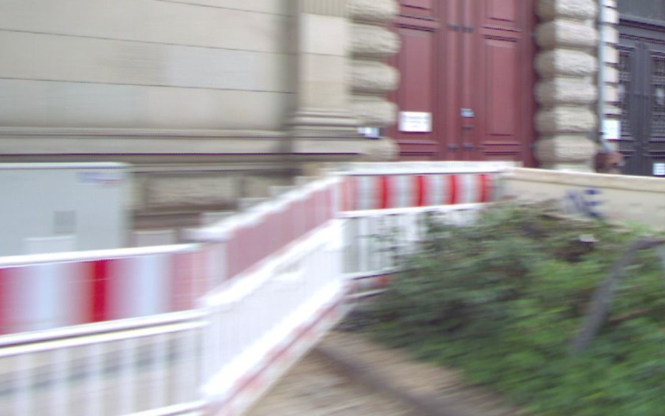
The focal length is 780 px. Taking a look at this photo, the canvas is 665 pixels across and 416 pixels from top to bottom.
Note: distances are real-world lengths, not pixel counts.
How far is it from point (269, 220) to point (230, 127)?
157 inches

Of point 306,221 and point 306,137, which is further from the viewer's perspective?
point 306,137

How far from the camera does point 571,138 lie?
35.3 feet

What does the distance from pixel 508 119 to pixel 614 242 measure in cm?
541

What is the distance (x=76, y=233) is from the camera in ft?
23.0

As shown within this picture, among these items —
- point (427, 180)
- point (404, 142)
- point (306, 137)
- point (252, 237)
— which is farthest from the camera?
point (404, 142)

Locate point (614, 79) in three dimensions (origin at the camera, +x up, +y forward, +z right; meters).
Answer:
(1.86, 11.35, 4.28)

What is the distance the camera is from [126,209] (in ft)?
25.6

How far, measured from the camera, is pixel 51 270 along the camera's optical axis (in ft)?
22.8

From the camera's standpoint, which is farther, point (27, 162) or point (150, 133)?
point (150, 133)

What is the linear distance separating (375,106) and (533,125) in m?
3.10

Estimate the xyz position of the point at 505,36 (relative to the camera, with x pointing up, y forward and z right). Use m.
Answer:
(2.28, 10.56, 2.40)

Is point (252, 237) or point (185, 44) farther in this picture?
point (185, 44)

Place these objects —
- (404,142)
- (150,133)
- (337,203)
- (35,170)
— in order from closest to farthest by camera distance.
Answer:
(337,203), (35,170), (150,133), (404,142)

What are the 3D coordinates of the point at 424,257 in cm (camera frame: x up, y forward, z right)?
(-33, 544, 65)

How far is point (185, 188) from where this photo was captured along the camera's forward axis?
791 centimetres

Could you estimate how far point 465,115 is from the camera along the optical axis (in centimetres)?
1029

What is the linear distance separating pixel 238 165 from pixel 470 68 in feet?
12.1

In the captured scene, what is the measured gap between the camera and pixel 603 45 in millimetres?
10973

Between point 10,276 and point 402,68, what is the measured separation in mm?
4965

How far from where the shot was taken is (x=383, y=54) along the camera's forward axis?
29.8 ft

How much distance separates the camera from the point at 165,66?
310 inches

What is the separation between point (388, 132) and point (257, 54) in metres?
2.06
